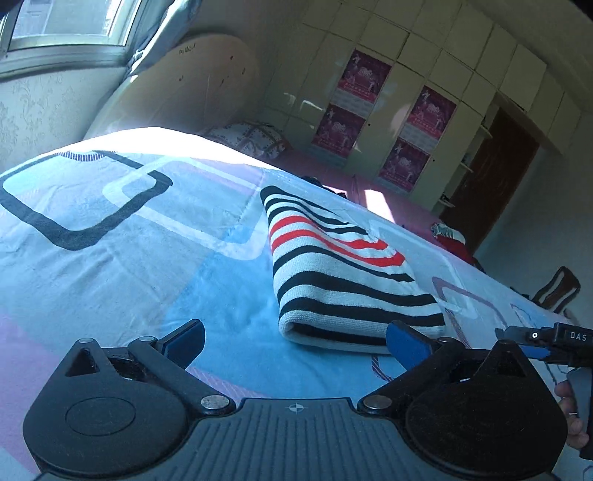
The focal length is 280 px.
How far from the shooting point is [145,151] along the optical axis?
478 mm

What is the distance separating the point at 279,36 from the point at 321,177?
1.347 meters

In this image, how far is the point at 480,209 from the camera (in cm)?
311.0

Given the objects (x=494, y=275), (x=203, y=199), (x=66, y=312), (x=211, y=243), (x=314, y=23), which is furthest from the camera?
(x=494, y=275)

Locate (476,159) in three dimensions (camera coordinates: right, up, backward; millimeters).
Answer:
(2227, 1203, -2780)

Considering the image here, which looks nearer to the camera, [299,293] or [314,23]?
[299,293]

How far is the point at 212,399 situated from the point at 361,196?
1.772 m

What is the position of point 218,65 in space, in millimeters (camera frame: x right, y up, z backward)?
(-419, 1018, -1184)

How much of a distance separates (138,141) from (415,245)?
0.692 metres

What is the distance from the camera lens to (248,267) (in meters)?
0.334

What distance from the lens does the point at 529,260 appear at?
241.7 cm

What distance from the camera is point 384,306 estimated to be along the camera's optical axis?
0.953 feet

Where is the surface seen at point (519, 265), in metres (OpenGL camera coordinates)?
(2.687, -0.107, -2.566)

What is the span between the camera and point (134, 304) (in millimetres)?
223

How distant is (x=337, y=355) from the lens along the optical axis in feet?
0.905

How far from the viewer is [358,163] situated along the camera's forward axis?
2.673m

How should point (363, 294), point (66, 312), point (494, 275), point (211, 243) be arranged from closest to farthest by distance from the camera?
point (66, 312), point (363, 294), point (211, 243), point (494, 275)

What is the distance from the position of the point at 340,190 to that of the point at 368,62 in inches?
59.13

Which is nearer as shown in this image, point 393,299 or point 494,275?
point 393,299

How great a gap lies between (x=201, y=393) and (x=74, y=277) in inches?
9.44

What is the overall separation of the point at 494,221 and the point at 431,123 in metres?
1.862

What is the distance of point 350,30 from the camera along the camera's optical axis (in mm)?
1939

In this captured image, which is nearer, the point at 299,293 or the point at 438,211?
the point at 299,293
